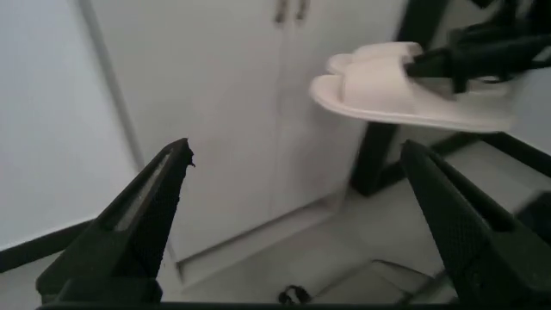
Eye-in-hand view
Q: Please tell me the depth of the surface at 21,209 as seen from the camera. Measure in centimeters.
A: 50.0 cm, roughly.
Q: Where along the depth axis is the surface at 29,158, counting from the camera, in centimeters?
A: 46.2 cm, roughly.
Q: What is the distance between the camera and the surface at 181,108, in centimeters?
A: 31.4 cm from the camera.
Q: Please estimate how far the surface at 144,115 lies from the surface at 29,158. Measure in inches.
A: Roughly 12.6 in.
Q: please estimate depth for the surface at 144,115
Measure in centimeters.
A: Approximately 29.5 cm.
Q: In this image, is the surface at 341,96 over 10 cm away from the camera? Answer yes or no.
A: Yes.
